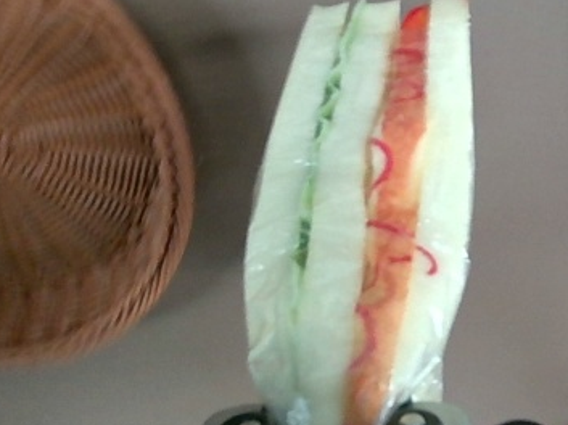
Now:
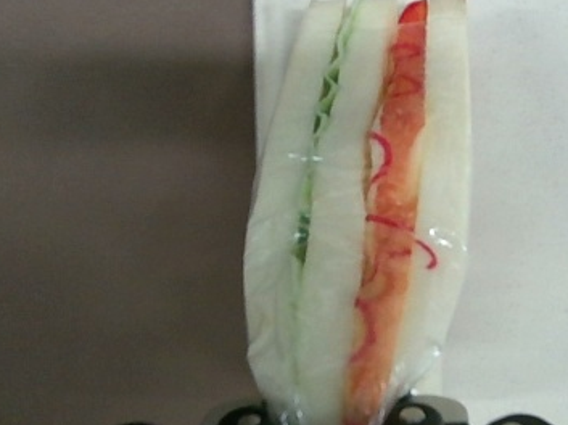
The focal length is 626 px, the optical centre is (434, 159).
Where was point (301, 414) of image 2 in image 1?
moved
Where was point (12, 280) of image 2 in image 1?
hidden
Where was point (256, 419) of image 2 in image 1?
on the gripper
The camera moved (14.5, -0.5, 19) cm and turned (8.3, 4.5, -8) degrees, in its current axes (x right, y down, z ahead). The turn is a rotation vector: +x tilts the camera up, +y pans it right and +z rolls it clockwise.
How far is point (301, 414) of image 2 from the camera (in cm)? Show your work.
Match in image 1: it moved, so can't triangulate
Estimated depth ≈ 11.7 cm
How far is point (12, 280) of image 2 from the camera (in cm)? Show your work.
Match in image 1: hidden, so can't triangulate
Estimated depth ≈ 23.7 cm
